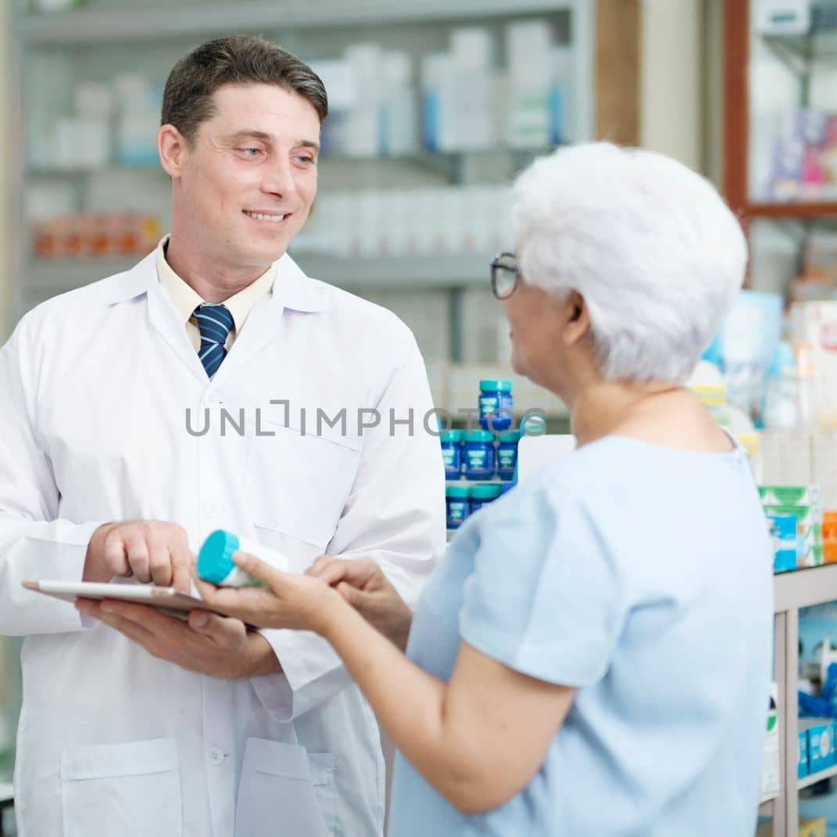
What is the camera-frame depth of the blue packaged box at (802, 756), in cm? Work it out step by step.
Edges: (803, 729), (803, 778)
True size across the line of sight ~ 8.8 cm
Size in pixels = 778 - 729 = 49 px
Focal length ~ 1410 px
Depth = focal length * true size / size in pixels = 1410 * 8.8 / 49 = 253.2 cm
